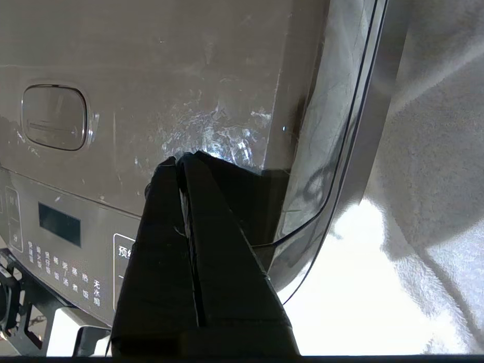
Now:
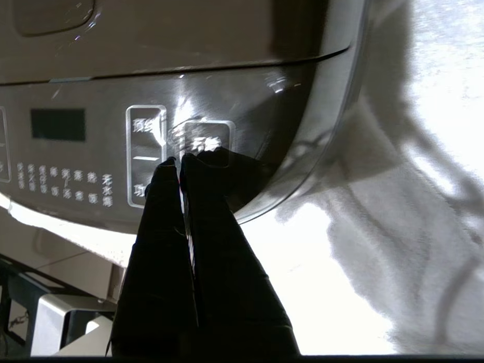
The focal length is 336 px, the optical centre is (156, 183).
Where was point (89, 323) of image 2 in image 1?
[100, 340]
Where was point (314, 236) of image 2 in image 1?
[310, 309]
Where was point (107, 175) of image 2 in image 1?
[96, 281]
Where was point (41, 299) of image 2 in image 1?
[58, 310]
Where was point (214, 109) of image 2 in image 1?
hidden
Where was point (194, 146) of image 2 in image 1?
hidden
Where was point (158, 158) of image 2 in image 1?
hidden
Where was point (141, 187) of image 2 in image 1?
hidden
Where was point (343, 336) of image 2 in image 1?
out of view
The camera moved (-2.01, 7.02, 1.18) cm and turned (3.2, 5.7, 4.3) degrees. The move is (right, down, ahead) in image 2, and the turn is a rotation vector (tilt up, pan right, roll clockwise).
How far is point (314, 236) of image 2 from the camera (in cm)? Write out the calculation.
In image 1: (310, 309)
Lens distortion: small
Corrected for the turn = (310, 309) rotated by (-3.2, -5.7, -4.3) degrees = (283, 315)
Parallax in y = 315 - 236 = 79 px
Pixels from centre = 315 - 183 = 132 px
Depth = (focal length * move down - pixels from centre * move ahead) / parallax = (336 * 7.02 - 132 * 1.18) / 79 = (2358.72 - 155.76) / 79 = 2202.96 / 79 = 27.9 cm
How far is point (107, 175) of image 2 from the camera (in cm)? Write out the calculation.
In image 1: (96, 281)
Lens distortion: small
Corrected for the turn = (96, 281) rotated by (-3.2, -5.7, -4.3) degrees = (68, 310)
Parallax in y = 310 - 175 = 135 px
Pixels from centre = 310 - 183 = 127 px
Depth = (focal length * move down - pixels from centre * move ahead) / parallax = (336 * 7.02 - 127 * 1.18) / 135 = (2358.72 - 149.86) / 135 = 2208.86 / 135 = 16.4 cm
